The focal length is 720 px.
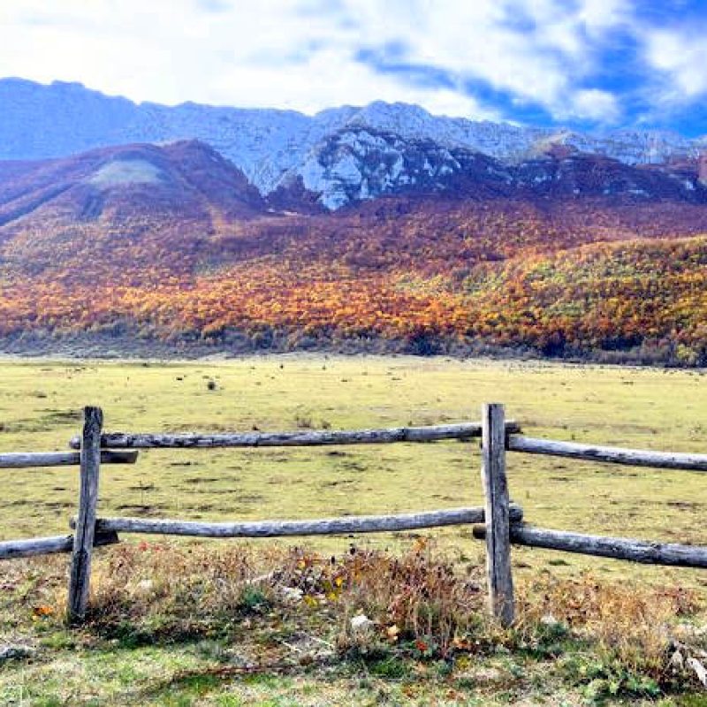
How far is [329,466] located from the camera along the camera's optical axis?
16.1 meters

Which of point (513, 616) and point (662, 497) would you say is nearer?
point (513, 616)

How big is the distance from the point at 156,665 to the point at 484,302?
55.8m

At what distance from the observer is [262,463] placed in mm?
16234

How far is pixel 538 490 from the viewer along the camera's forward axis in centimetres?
1417

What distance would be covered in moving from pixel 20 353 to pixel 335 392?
31.6 meters

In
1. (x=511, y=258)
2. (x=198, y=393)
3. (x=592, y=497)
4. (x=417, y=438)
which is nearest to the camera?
(x=417, y=438)

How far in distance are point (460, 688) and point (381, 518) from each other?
163cm

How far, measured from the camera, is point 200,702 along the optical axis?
5059 mm

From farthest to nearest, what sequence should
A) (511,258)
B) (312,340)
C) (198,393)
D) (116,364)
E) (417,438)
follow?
1. (511,258)
2. (312,340)
3. (116,364)
4. (198,393)
5. (417,438)

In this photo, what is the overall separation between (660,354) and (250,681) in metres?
46.7

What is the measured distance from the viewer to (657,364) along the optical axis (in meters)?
46.5

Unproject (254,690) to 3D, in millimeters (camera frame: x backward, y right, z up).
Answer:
(-5195, -709, -2425)

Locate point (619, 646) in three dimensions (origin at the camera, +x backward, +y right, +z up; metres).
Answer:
(-5.57, 2.05, -2.26)

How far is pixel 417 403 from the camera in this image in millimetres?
25688

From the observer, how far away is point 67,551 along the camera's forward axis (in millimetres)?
6355

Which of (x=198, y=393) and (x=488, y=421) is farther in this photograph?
(x=198, y=393)

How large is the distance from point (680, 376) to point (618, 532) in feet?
102

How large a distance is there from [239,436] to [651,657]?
3.81 metres

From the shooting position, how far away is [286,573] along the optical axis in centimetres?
709

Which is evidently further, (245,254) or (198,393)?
(245,254)

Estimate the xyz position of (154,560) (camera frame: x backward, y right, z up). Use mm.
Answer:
(-7480, -2064, -2146)

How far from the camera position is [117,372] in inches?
1427
